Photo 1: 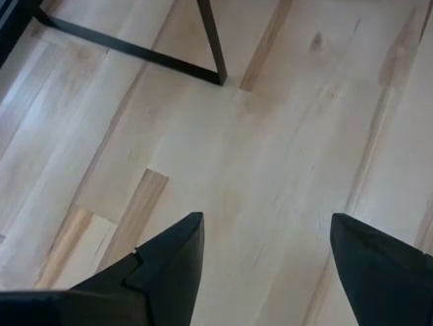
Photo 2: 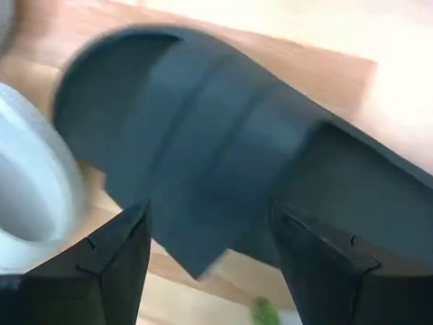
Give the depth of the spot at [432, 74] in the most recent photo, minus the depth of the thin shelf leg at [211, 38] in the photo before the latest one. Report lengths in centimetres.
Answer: -6.3 cm
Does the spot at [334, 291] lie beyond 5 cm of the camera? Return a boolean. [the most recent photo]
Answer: True
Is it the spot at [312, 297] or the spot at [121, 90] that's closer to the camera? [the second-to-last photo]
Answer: The spot at [312, 297]
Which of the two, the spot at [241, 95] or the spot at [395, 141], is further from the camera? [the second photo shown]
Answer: The spot at [395, 141]
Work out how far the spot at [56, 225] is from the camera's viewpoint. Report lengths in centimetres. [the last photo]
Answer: 17.9 cm
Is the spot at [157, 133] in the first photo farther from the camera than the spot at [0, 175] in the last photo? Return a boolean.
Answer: True
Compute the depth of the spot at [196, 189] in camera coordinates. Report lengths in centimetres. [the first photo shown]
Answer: 26.3 cm
